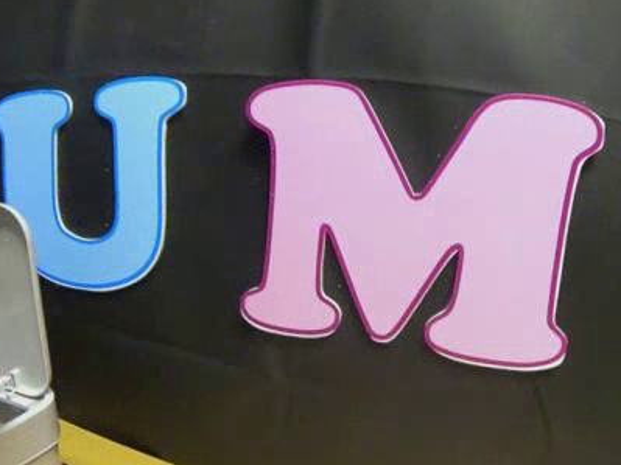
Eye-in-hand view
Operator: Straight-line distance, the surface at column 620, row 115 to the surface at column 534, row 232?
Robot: The distance is about 15.9 centimetres.
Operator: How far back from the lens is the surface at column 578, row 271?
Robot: 42.8 centimetres from the camera.
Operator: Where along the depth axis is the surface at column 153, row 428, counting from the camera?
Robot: Approximately 65.9 centimetres.
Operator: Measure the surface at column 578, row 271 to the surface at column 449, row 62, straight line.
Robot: Close to 25.7 centimetres.
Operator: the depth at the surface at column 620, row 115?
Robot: Estimated at 39.5 centimetres.
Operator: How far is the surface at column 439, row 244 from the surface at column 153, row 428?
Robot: It comes to 51.5 centimetres.
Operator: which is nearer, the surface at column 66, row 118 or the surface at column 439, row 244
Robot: The closer one is the surface at column 439, row 244.
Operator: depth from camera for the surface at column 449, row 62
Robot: Somewhere near 44.6 centimetres.
